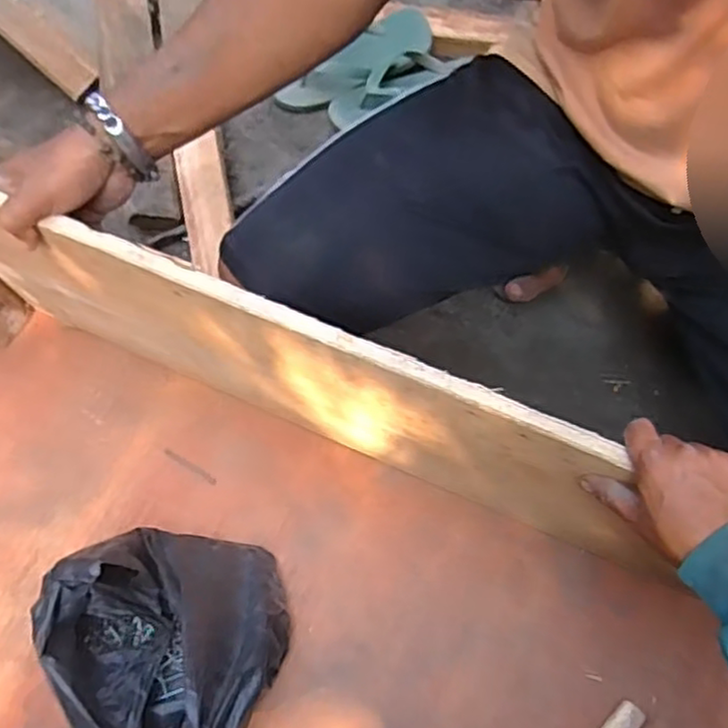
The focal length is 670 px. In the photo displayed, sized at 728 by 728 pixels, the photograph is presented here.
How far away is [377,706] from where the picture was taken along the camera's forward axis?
2.048 ft

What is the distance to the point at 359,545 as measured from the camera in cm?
70.9

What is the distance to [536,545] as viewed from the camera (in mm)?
695

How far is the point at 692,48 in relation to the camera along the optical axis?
20.45 inches

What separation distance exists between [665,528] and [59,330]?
75.8 cm

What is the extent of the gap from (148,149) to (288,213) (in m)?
0.13

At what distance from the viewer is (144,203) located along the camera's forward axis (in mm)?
1013

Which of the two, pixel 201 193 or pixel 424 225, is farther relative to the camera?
pixel 201 193

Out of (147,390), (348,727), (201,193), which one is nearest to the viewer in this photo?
(348,727)

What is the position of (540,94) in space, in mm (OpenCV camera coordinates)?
(169, -240, 660)

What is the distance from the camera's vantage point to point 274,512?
0.74 m

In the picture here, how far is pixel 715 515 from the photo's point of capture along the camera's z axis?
0.42m

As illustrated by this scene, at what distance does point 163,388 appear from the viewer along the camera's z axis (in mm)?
848

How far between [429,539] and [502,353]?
1.022ft

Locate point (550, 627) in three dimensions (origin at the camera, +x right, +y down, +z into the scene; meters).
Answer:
(0.195, 0.276, 0.645)

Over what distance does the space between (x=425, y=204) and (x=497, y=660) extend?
45.0cm

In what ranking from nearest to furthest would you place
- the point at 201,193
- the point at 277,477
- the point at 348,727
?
the point at 348,727 → the point at 277,477 → the point at 201,193

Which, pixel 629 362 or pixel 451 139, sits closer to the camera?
pixel 451 139

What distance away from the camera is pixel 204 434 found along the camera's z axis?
812 millimetres

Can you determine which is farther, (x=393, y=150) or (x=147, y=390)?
(x=147, y=390)

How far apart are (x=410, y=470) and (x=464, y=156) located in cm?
31.4

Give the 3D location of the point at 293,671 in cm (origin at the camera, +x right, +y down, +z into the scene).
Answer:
(-7.1, 31.2, 65.1)

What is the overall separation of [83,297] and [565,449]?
0.54m
